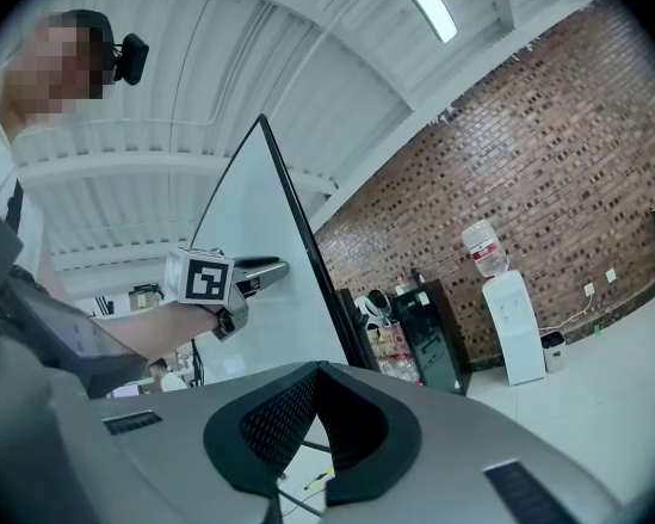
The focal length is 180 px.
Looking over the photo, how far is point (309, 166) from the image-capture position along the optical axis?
8.145ft

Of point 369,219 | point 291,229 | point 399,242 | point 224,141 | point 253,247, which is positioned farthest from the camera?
point 369,219

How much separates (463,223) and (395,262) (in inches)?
38.02

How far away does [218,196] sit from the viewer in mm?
695

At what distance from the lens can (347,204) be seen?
2810 mm

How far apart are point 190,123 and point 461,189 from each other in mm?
2915

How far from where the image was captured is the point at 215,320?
0.801 ft

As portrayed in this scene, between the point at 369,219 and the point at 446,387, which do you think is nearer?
the point at 446,387

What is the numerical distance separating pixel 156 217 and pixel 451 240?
3961mm

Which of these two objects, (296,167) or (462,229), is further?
(296,167)

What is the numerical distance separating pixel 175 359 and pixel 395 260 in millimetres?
3391

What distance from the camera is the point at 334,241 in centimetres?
309.7

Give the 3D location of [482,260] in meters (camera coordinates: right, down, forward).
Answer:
(1.431, -0.022, 1.383)

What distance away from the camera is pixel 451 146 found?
5.484 feet

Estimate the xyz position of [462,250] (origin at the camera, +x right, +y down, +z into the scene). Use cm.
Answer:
(151.1, -14.3, 177.0)

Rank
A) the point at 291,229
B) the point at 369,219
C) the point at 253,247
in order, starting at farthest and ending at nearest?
1. the point at 369,219
2. the point at 253,247
3. the point at 291,229

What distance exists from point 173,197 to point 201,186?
0.43 meters

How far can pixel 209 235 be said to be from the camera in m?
0.75

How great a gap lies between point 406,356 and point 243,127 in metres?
3.11

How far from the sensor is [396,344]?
1.91m

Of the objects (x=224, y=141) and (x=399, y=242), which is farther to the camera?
(x=399, y=242)

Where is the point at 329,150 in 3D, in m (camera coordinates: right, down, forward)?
(0.043, -1.570, 2.337)

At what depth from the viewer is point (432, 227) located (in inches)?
78.17
